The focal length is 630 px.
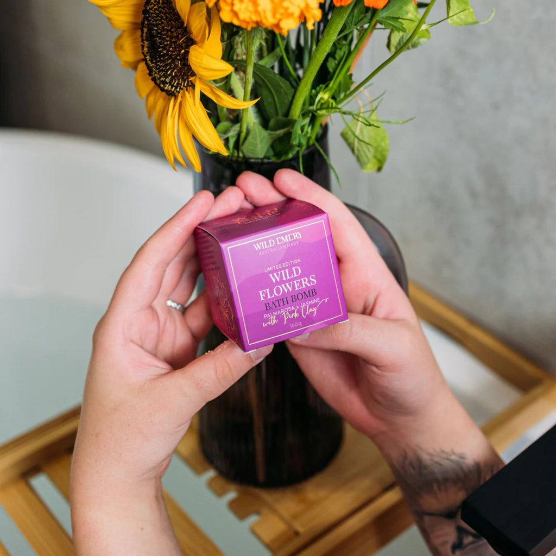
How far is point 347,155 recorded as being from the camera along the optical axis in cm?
100

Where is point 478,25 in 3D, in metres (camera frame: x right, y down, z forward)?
(0.23, -0.29, 0.72)

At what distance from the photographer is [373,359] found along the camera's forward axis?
0.53m

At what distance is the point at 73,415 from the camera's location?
2.34 ft

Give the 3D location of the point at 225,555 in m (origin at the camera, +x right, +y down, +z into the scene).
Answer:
(-0.07, 0.37, 0.83)

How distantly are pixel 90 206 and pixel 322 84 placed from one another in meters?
0.70

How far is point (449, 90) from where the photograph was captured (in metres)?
0.79

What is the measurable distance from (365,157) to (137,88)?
21cm

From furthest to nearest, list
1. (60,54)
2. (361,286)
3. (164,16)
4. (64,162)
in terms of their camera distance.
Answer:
1. (60,54)
2. (64,162)
3. (361,286)
4. (164,16)

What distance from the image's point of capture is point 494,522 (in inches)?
16.1

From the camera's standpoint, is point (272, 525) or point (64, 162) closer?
point (272, 525)

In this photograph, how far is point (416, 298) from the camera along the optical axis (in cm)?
96

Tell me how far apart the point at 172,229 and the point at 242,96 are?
121 mm

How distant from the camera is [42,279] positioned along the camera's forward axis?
1.18 metres

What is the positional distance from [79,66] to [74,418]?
1005mm

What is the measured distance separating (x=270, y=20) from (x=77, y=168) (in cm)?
81

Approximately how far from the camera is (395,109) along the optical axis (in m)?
0.88

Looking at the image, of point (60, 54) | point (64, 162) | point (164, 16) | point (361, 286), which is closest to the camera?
point (164, 16)

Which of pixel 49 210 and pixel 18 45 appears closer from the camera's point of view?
pixel 49 210

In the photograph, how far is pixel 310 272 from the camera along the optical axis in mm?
464

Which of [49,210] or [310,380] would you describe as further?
[49,210]

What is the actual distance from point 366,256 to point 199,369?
0.20m

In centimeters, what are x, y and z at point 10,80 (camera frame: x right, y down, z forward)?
(-73, -54, 170)
